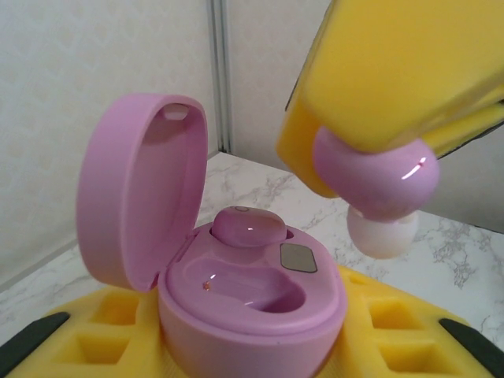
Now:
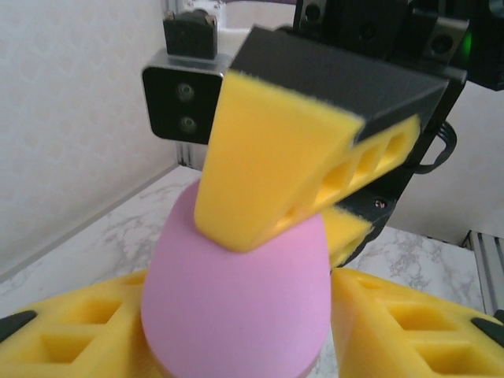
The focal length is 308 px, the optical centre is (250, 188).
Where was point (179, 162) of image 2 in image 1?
[219, 149]
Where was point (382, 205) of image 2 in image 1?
moved
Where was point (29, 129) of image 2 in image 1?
[89, 113]
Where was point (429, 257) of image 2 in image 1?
[477, 246]
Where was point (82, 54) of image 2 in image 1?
[135, 43]
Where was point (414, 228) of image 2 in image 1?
[460, 217]
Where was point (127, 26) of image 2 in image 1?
[175, 16]
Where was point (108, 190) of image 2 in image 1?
hidden
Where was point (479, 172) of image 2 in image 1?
out of view
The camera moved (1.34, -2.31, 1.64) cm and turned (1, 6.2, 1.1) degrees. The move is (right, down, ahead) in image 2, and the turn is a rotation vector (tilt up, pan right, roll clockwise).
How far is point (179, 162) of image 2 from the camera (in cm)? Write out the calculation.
Same point in image 1: (219, 149)
Lens distortion: small
With the camera's turn undone = (219, 149) rotated by (-1, -6.2, -1.1) degrees = (184, 155)
Parallax in y = 155 − 162 = -7 px, too small to triangulate
Estimated depth ≈ 89.2 cm
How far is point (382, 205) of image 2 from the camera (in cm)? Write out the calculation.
Same point in image 1: it moved, so can't triangulate
Estimated depth ≈ 12.1 cm
